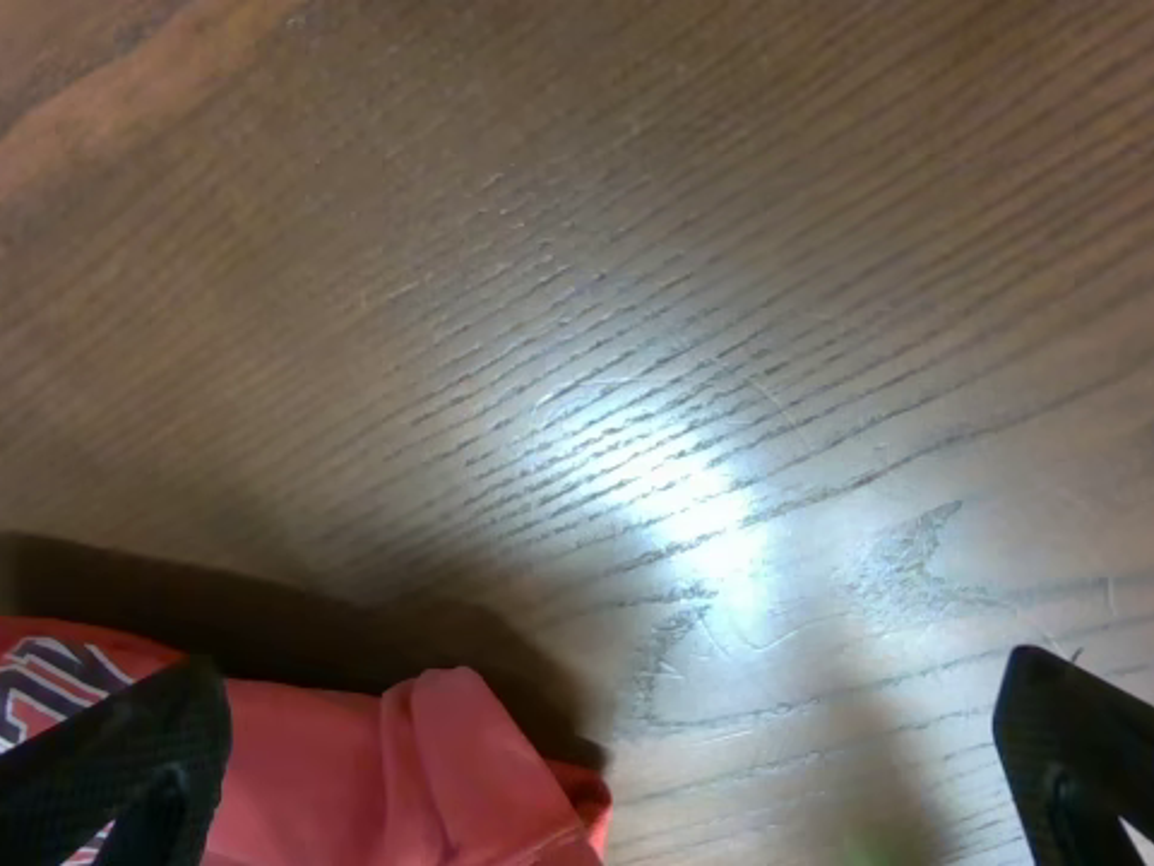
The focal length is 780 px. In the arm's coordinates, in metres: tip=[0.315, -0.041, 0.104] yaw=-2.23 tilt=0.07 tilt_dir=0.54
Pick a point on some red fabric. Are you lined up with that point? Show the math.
Red fabric: pixel (402, 778)
Going straight down, the gripper lands at: (637, 386)
Gap right in the image ≈ -0.064 m
Gap up in the image ≈ -0.109 m
Image right, in the arm's axes = (cos(yaw), sin(yaw)) = (cos(-2.23), sin(-2.23)) = (-0.612, -0.790)
Image up, in the arm's axes = (-sin(yaw), cos(yaw)) = (0.790, -0.612)
Move = gap right · image right + gap up · image up = -0.064 · (-0.612, -0.790) + (-0.109) · (0.790, -0.612) = (-0.047, 0.117) m
New position = tip + move = (0.315, -0.041) + (-0.047, 0.117) = (0.268, 0.076) m
Distance to move = √((-0.047)² + 0.117²) = 0.126 m
Lined up (within 0.02 m)? 0.126 ≥ 0.02, so no
